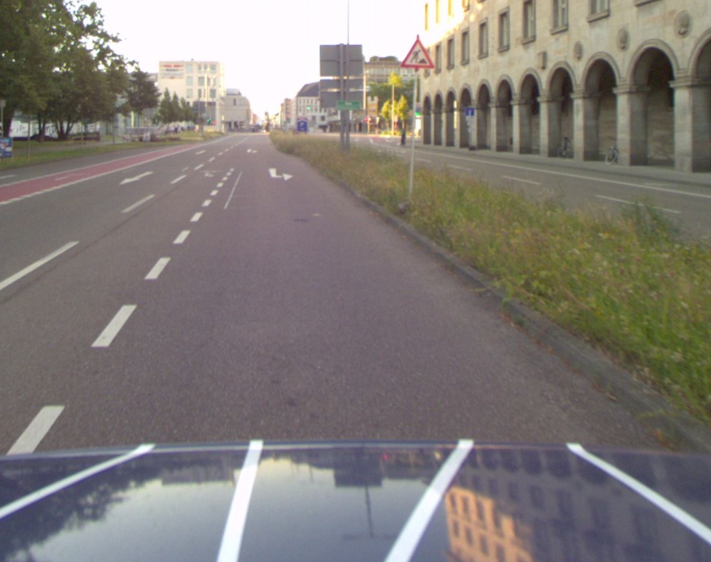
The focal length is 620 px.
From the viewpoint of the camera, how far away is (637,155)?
2647cm

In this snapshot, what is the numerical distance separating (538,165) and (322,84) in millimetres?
10663

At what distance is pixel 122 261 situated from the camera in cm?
771

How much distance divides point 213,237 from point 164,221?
1.98 meters

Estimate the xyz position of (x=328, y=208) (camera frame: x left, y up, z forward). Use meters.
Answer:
(0.60, 1.44, 12.36)

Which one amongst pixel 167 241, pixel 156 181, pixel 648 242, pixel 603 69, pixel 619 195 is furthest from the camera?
pixel 603 69

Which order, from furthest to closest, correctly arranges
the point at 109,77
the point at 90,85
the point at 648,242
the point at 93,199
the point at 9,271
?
the point at 109,77
the point at 90,85
the point at 93,199
the point at 648,242
the point at 9,271

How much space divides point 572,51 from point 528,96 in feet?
20.5

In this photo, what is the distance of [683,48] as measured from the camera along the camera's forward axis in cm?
2255

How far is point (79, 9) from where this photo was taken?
5208cm

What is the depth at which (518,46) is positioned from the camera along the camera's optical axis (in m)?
35.7

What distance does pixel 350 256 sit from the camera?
8.05 metres

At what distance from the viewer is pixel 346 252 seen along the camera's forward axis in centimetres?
833

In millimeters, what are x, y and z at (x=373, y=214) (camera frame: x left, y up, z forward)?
(-238, 1151, 10838)

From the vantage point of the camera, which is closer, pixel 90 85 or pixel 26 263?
pixel 26 263

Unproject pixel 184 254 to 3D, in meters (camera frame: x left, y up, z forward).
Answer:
(2.31, 0.33, 8.13)

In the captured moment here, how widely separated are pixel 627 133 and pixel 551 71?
24.1 feet

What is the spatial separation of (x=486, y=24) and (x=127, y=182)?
31.4 meters

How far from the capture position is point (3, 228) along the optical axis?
32.9 ft

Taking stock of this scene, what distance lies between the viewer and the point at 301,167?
77.4 feet

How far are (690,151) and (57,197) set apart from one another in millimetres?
20810

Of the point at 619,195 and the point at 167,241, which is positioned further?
the point at 619,195

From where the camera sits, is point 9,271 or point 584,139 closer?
point 9,271
